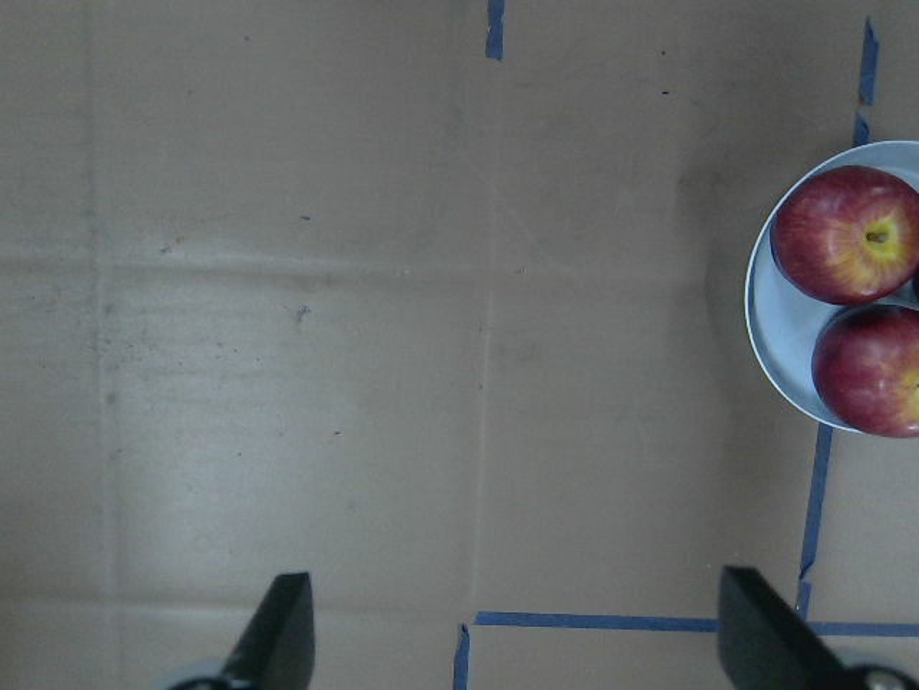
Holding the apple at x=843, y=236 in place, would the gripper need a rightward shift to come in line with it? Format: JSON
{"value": true}

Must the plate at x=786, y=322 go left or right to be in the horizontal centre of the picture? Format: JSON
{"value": "left"}

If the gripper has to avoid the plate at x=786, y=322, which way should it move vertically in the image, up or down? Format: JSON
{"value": "down"}

